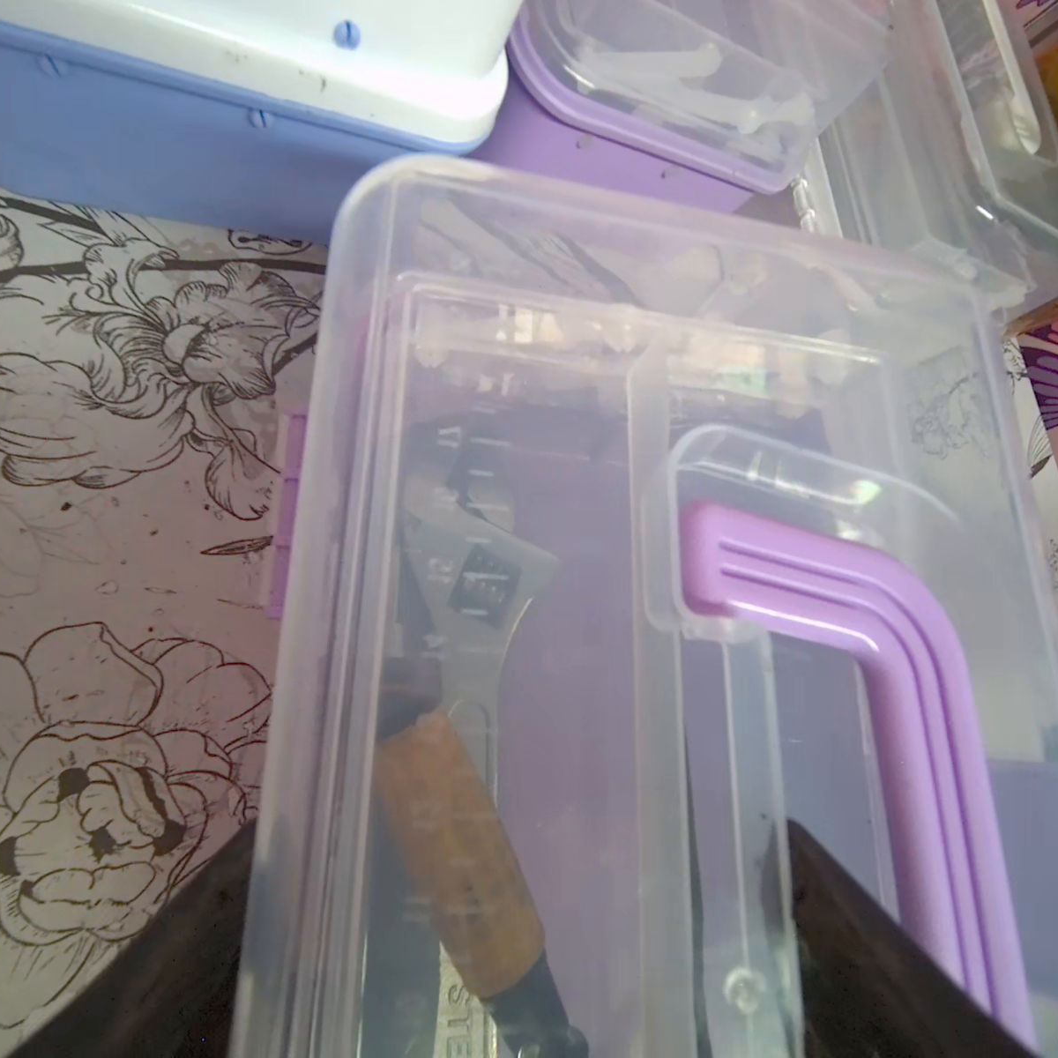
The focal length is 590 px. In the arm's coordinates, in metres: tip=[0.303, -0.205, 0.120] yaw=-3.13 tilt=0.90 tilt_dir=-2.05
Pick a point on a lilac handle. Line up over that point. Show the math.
Lilac handle: at (830, 592)
Where the gripper would land: (346, 783)
Gap right in the picture ≈ 0.040 m
Gap up in the picture ≈ 0.039 m
Picture right, in the arm's axes = (cos(yaw), sin(yaw)) = (cos(-3.13), sin(-3.13)) = (-1.000, -0.012)
Picture up, in the arm's axes = (-sin(yaw), cos(yaw)) = (0.012, -1.000)
Move = gap right × picture right + gap up × picture up = 0.040 × (-1.000, -0.012) + 0.039 × (0.012, -1.000) = (-0.040, -0.039) m
Target = tip + move = (0.303, -0.205) + (-0.040, -0.039) = (0.263, -0.244) m
Distance to move = √((-0.040)² + (-0.039)²) = 0.056 m
Lined up to begin with (within 0.02 m)? 0.056 ≥ 0.02, so no
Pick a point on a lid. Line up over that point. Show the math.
Lid: at (719, 82)
Where the gripper would land: (346, 783)
Gap right in the picture ≈ 0.099 m
Gap up in the picture ≈ 0.237 m
Picture right, in the arm's axes = (cos(yaw), sin(yaw)) = (cos(-3.13), sin(-3.13)) = (-1.000, -0.012)
Picture up, in the arm's axes = (-sin(yaw), cos(yaw)) = (0.012, -1.000)
Move = gap right × picture right + gap up × picture up = 0.099 × (-1.000, -0.012) + 0.237 × (0.012, -1.000) = (-0.096, -0.238) m
Target = tip + move = (0.303, -0.205) + (-0.096, -0.238) = (0.207, -0.443) m
Distance to move = √((-0.096)² + (-0.238)²) = 0.257 m
Lined up to begin with (within 0.02 m)? 0.257 ≥ 0.02, so no
